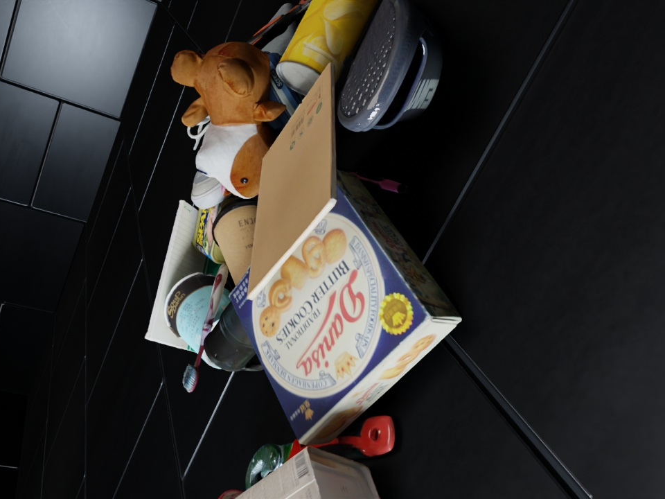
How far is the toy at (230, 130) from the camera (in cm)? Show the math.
Edges: (218, 45), (253, 198)
Real size ≈ 18.9 cm
Size in the image = √((253 - 218)² + (198 - 45)²) = 157 px
Focal length ≈ 640 px
Distance from the camera = focal length · real size / size in the image = 640 · 18.9 / 157 = 77.0 cm
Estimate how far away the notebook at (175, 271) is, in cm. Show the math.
Edges: (197, 209), (163, 345)
Real size ≈ 21.5 cm
Size in the image = √((197 - 163)² + (345 - 209)²) = 140 px
Distance from the camera = focal length · real size / size in the image = 640 · 21.5 / 140 = 98.3 cm
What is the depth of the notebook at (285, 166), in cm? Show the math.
Edges: (330, 64), (248, 299)
Real size ≈ 24.0 cm
Size in the image = √((330 - 248)² + (299 - 64)²) = 249 px
Distance from the camera = focal length · real size / size in the image = 640 · 24.0 / 249 = 61.7 cm
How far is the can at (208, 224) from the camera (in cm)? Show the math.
Edges: (230, 195), (218, 264)
Real size ≈ 10.2 cm
Size in the image = √((230 - 218)² + (264 - 195)²) = 70 px
Distance from the camera = focal length · real size / size in the image = 640 · 10.2 / 70 = 93.3 cm
